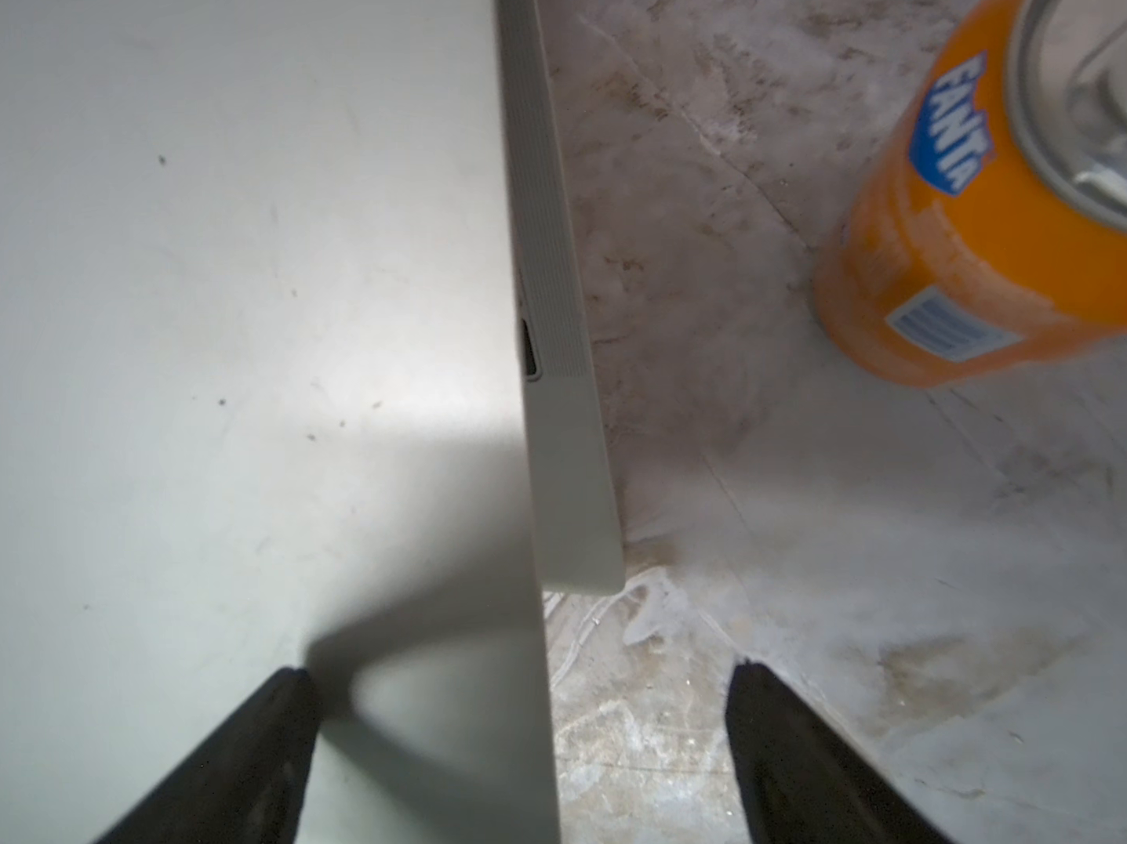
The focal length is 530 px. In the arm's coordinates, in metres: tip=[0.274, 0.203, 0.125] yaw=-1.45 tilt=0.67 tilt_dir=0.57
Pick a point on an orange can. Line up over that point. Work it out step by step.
Orange can: pixel (1071, 209)
Where the gripper would land: (620, 578)
Offset right in the picture ≈ 0.083 m
Offset up in the picture ≈ 0.073 m
Picture right, in the arm's axes = (cos(yaw), sin(yaw)) = (cos(-1.45), sin(-1.45)) = (0.121, -0.993)
Picture up, in the arm's axes = (-sin(yaw), cos(yaw)) = (0.993, 0.121)
Move = offset right * picture right + offset up * picture up = 0.083 * (0.121, -0.993) + 0.073 * (0.993, 0.121) = (0.083, -0.074) m
Goal = tip + move = (0.274, 0.203) + (0.083, -0.074) = (0.357, 0.129) m
Length of the move = sqrt(0.083^2 + (-0.074)^2) = 0.111 m
Lined up to begin with (within 0.02 m)? 0.111 >= 0.02, so no
